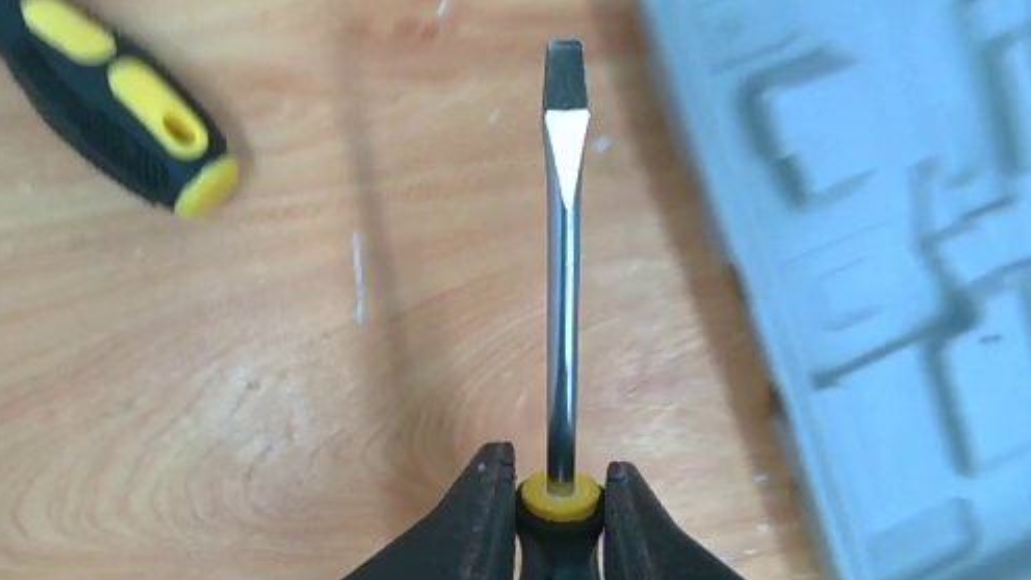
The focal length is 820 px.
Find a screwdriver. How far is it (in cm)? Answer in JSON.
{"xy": [92, 84], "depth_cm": 16.2}
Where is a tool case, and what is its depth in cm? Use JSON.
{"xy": [938, 75], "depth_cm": 22.0}
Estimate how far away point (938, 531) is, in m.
0.236
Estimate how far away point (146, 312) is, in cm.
19.2
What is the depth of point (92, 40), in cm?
16.4
